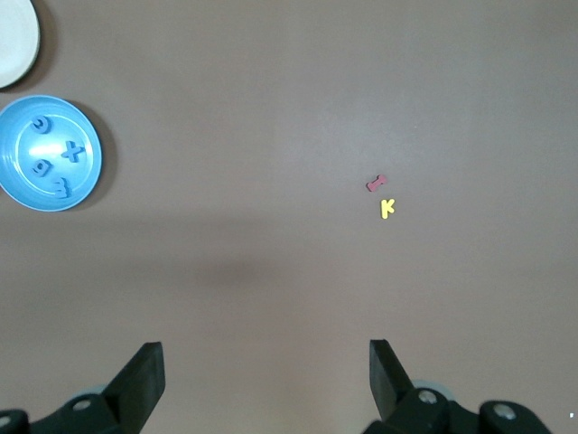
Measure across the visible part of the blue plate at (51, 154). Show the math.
True size ≈ 19.3 cm
Edges: (51, 97), (51, 211)
Size in the image = 211 − 97 = 114 px
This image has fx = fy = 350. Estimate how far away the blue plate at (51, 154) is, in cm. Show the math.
Distance from the camera = focal length × true size / size in the image = 350 × 19.3 / 114 = 59.3 cm
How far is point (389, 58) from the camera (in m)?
0.580
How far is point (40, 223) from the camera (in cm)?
63.6
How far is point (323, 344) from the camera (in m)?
0.650
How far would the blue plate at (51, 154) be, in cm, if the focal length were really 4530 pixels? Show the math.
Distance from the camera = focal length × true size / size in the image = 4530 × 19.3 / 114 = 766.9 cm
